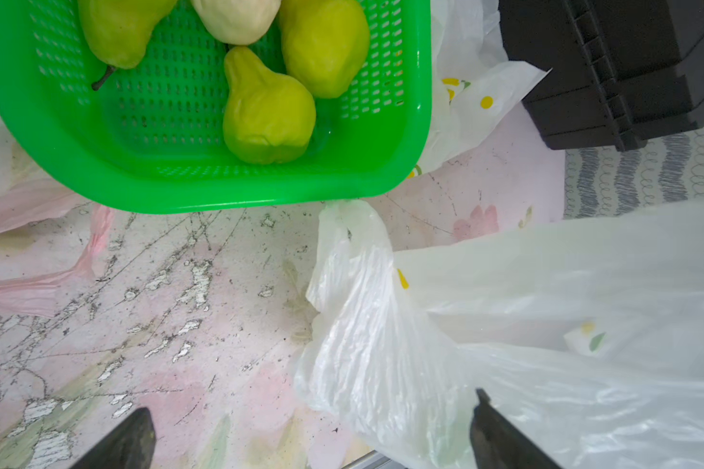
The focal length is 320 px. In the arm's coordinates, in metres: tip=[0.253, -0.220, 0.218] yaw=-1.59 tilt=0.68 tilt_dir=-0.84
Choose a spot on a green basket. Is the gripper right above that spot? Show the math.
Green basket: pixel (129, 143)
Going straight down, the gripper lands at: (189, 301)
Gap right in the image ~ -0.042 m
Gap up in the image ~ 0.116 m
Image right, in the arm's axes = (cos(yaw), sin(yaw)) = (cos(-1.59), sin(-1.59)) = (-0.019, -1.000)
Image up, in the arm's axes = (-sin(yaw), cos(yaw)) = (1.000, -0.019)
Move = gap right * image right + gap up * image up = -0.042 * (-0.019, -1.000) + 0.116 * (1.000, -0.019) = (0.117, 0.040) m
New position = tip + move = (0.253, -0.220) + (0.117, 0.040) = (0.370, -0.180) m
Distance to move = sqrt(0.117**2 + 0.040**2) = 0.124 m
Lined up (within 0.02 m)? 0.124 >= 0.02, so no
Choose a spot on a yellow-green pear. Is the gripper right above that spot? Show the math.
Yellow-green pear: pixel (269, 115)
Going straight down, the gripper lands at: (189, 301)
Gap right in the image ~ 0.042 m
Gap up in the image ~ 0.131 m
Image right, in the arm's axes = (cos(yaw), sin(yaw)) = (cos(-1.59), sin(-1.59)) = (-0.019, -1.000)
Image up, in the arm's axes = (-sin(yaw), cos(yaw)) = (1.000, -0.019)
Move = gap right * image right + gap up * image up = 0.042 * (-0.019, -1.000) + 0.131 * (1.000, -0.019) = (0.130, -0.044) m
New position = tip + move = (0.253, -0.220) + (0.130, -0.044) = (0.383, -0.264) m
Distance to move = sqrt(0.130**2 + (-0.044)**2) = 0.137 m
Lined up (within 0.02 m)? 0.137 >= 0.02, so no
